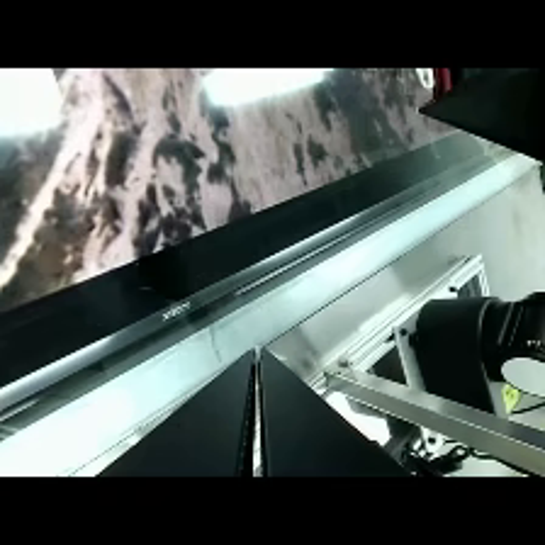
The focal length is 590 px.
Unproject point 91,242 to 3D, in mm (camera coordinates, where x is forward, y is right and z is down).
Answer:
(399, -111, -27)

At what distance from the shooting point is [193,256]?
472 millimetres

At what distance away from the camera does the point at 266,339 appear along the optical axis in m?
0.500

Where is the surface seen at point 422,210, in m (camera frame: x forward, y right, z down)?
(0.709, 0.204, -0.086)

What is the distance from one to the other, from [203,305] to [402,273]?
0.955 ft

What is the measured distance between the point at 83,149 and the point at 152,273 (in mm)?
103

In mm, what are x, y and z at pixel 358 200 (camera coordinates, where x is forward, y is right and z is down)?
(639, 115, -88)

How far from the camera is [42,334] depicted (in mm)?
376

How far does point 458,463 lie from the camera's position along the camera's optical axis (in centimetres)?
71.3

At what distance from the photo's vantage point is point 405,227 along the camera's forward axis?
2.223 ft

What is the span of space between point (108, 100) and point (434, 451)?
532mm

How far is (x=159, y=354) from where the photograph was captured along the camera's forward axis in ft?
1.390

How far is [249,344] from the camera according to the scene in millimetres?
486

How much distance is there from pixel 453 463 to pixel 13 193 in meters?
0.591

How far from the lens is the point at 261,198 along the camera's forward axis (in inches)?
20.85

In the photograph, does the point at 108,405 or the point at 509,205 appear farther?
the point at 509,205

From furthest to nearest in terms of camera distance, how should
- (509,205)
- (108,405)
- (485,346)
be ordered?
(509,205), (485,346), (108,405)

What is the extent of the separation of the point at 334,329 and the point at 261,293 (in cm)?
10.2

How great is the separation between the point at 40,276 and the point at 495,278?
0.684 meters

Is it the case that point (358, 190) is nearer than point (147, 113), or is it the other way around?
point (147, 113)

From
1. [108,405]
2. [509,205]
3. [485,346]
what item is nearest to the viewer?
[108,405]

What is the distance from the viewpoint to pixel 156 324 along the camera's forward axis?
17.24 inches

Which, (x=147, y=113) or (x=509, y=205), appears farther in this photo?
(x=509, y=205)
